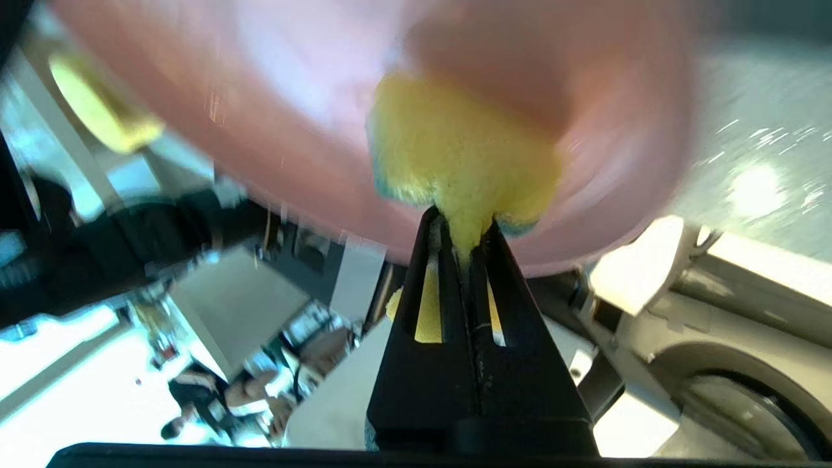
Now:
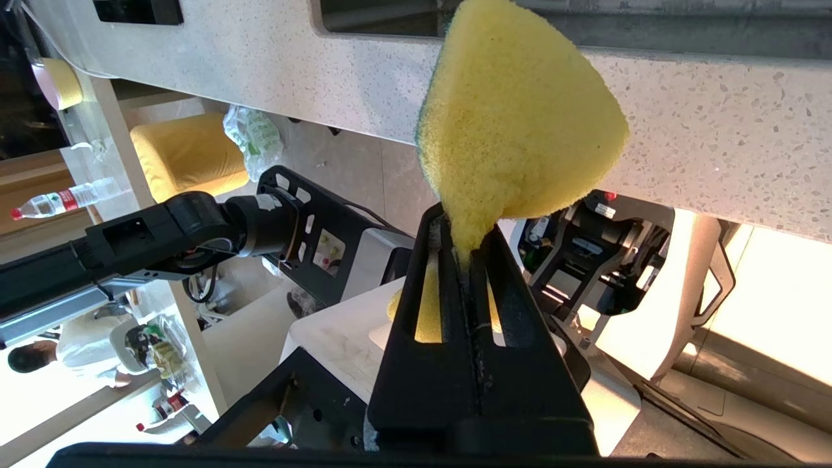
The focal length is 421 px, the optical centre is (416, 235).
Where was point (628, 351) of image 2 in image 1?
[622, 280]
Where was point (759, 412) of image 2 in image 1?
[741, 324]
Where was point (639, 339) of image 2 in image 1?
[635, 269]
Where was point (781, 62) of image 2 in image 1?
out of view
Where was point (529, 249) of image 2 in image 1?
hidden
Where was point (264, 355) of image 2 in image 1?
[251, 296]
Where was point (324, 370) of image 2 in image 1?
out of view
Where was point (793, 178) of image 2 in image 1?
out of view
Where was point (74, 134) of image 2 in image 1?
out of view
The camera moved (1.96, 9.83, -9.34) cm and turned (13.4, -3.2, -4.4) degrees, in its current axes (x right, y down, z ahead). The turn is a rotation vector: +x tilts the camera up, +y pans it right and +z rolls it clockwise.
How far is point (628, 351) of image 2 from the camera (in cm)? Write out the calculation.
In image 1: (622, 280)
Lens distortion: small
With the camera's turn undone = (622, 280) rotated by (-13.4, 3.2, 4.4) degrees = (657, 406)
Shift in y = 406 − 351 = 55 px
Pixels from centre = 406 − 235 = 171 px
Depth = (focal length × move down − pixels from centre × move ahead) ÷ shift = (421 × 9.83 − 171 × (-9.34)) ÷ 55 = (4138.43 − (-1597.14)) ÷ 55 = 5735.57 ÷ 55 = 104.3 cm
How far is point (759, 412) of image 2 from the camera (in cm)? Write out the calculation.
In image 1: (741, 324)
Lens distortion: small
With the camera's turn undone = (741, 324) rotated by (-13.4, 3.2, 4.4) degrees = (800, 472)
Shift in y = 472 − 412 = 60 px
Pixels from centre = 472 − 235 = 237 px
Depth = (focal length × move down − pixels from centre × move ahead) ÷ shift = (421 × 9.83 − 237 × (-9.34)) ÷ 60 = (4138.43 − (-2213.58)) ÷ 60 = 6352.01 ÷ 60 = 105.9 cm
